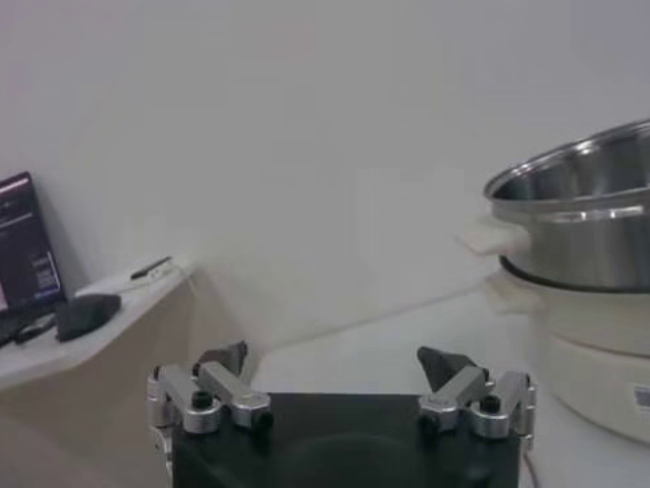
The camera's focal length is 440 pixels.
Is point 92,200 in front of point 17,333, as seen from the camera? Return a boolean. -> False
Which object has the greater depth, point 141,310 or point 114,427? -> point 114,427
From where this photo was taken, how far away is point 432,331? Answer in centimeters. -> 66.4
